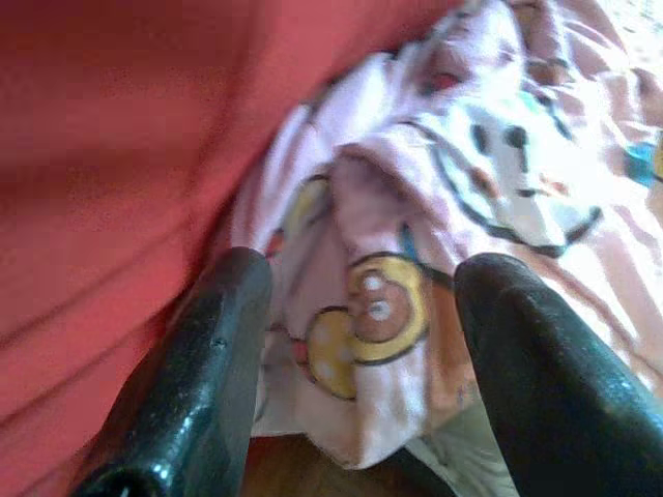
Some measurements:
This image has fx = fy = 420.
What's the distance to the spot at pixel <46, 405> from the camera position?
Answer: 19.6cm
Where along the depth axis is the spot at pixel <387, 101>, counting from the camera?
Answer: 35.8cm
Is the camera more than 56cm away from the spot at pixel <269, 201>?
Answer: nope
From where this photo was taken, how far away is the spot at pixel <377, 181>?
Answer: 30.8cm
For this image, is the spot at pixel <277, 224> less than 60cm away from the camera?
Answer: yep
